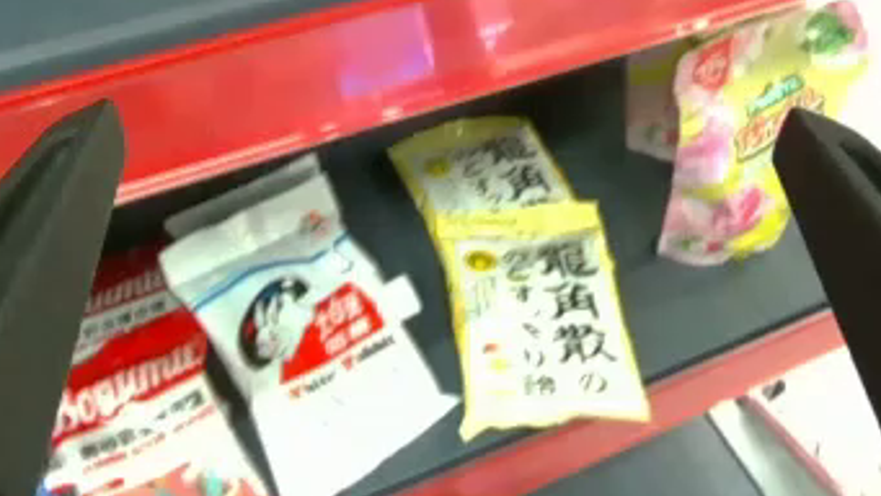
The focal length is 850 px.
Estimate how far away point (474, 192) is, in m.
0.721
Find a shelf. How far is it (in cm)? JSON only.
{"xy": [419, 29], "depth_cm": 25.8}
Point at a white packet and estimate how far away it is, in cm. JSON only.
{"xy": [303, 339], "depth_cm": 60.5}
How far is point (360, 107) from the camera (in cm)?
25.9
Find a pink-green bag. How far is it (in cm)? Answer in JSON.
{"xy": [729, 133], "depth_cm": 60.8}
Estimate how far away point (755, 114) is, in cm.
60.9
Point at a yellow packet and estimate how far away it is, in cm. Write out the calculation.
Position in the image: (523, 288)
Edges: (455, 329), (621, 307)
Size in the image = √((621 − 455)² + (329 − 307)²) = 167 px
Physical size ≈ 12.8 cm
Distance from the camera = focal length × physical size / size in the image = 850 × 12.8 / 167 = 65.1 cm
